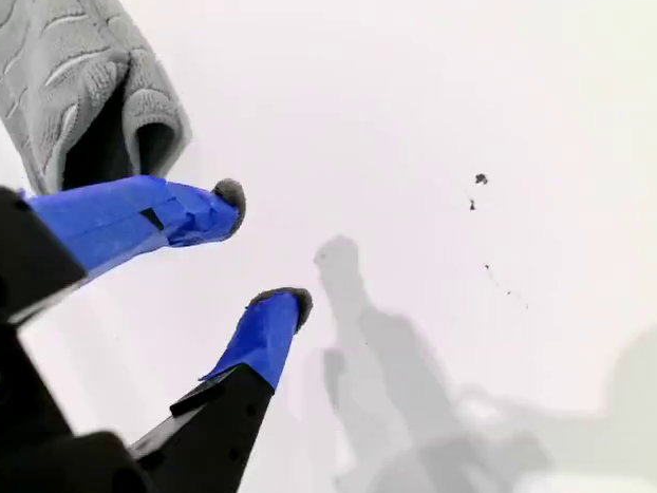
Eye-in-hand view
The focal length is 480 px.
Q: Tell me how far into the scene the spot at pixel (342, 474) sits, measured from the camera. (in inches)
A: 7.0 inches
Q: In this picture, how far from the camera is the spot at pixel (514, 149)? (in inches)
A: 5.6 inches
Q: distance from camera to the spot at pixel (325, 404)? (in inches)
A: 7.1 inches
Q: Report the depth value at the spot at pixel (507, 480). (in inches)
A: 5.7 inches
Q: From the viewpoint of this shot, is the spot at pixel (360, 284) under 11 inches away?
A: Yes
